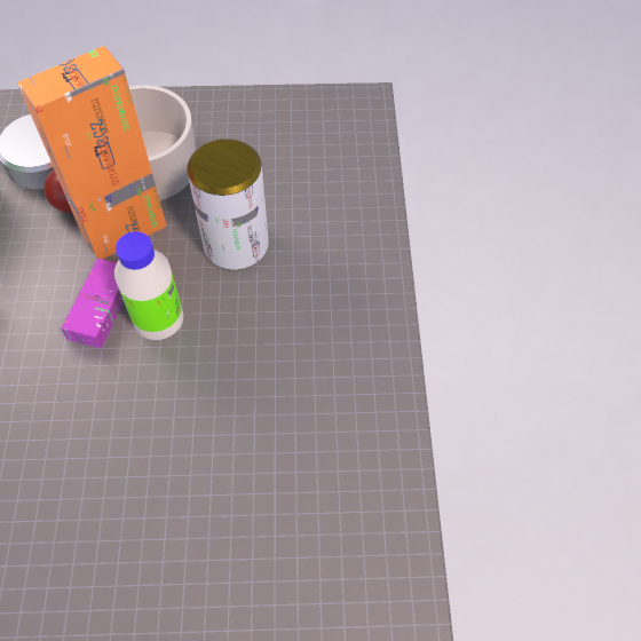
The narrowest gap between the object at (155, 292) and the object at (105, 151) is 0.069 meters.
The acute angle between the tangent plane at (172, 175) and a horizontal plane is 87 deg.
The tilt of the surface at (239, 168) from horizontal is 0 deg.
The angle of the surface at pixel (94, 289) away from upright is 90 deg.
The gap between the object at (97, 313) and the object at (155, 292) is 0.015 meters.
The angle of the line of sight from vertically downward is 31 deg.
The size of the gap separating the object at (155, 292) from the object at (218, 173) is 0.054 meters.
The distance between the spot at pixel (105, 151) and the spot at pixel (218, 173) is 0.100 meters.
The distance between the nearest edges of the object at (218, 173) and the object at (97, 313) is 0.073 meters.
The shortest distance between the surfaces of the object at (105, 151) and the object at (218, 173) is 0.044 meters.
